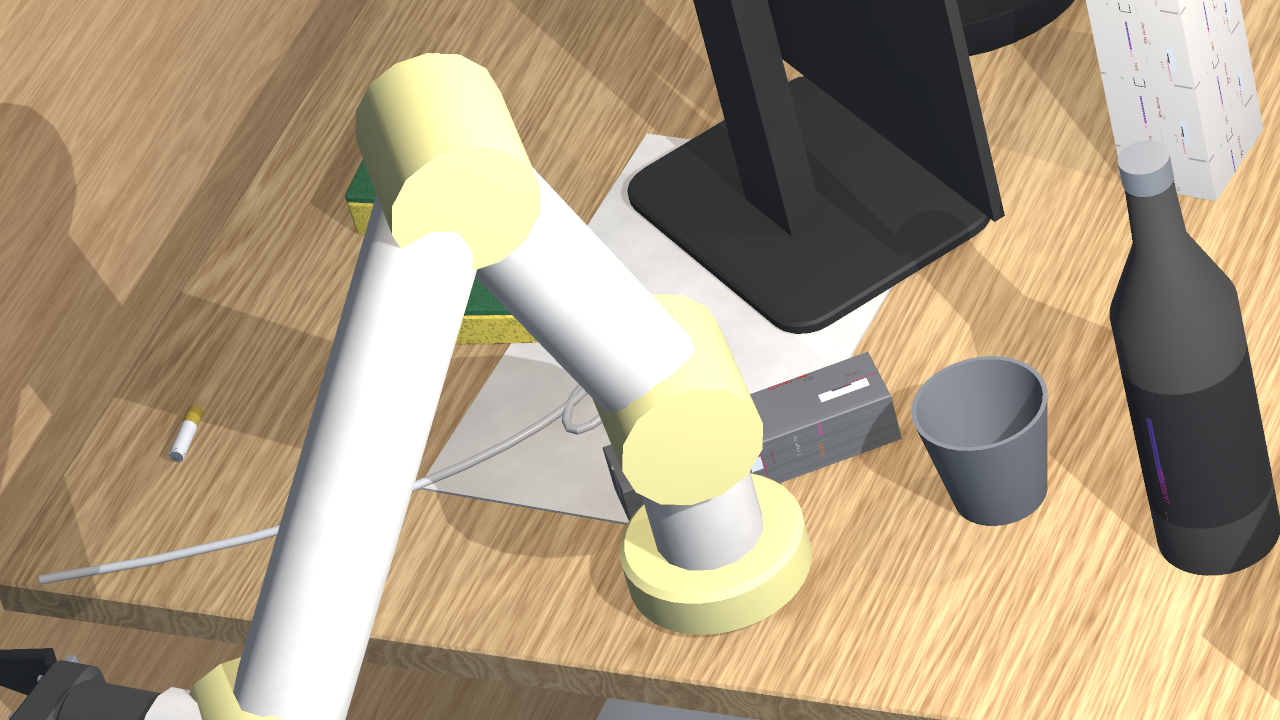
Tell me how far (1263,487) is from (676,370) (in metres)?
0.360

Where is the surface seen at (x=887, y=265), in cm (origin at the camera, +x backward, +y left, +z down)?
(-361.7, -16.1, -6.1)

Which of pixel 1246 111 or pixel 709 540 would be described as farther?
pixel 1246 111

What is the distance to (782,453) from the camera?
11.428 ft

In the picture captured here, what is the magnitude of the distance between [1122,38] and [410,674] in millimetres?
1023

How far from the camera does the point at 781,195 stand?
3.635 metres

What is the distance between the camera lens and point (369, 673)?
13.998 ft

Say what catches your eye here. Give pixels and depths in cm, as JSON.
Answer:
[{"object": "battery", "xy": [186, 433], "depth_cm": 364.6}]

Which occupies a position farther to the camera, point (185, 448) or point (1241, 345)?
point (185, 448)

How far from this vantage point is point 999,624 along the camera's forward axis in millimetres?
3366

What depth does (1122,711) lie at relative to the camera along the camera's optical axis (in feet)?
10.794

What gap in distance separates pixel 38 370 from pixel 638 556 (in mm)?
546

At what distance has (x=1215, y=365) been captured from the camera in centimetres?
325.2

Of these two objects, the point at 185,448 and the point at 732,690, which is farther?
the point at 185,448

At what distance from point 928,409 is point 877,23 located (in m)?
0.239

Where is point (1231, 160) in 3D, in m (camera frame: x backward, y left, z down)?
(-3.620, -0.385, -0.130)

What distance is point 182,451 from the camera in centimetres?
363.6

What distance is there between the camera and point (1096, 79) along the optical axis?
3.731 metres
